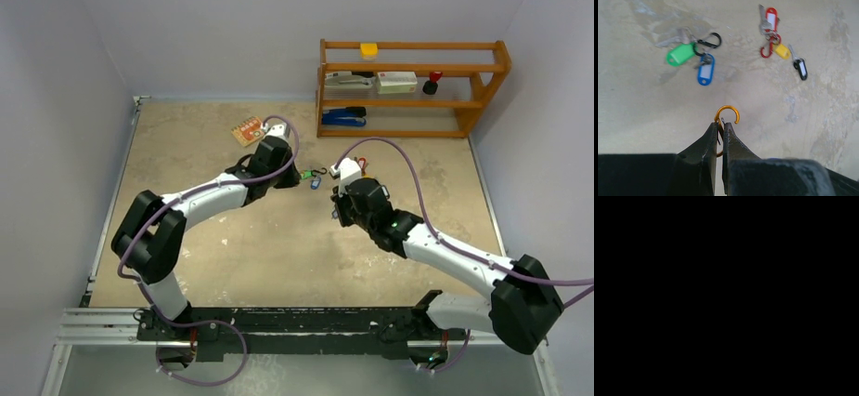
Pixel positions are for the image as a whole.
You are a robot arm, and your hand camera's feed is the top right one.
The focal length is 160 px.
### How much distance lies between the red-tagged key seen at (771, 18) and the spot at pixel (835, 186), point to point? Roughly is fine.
Just about 27 cm.

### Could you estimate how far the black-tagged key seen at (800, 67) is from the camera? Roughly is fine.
It's roughly 32 cm from the lens.

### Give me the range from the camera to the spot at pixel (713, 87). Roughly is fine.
The camera is 25 cm from the spot at pixel (713, 87).

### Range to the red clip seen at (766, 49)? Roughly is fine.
Roughly 29 cm.

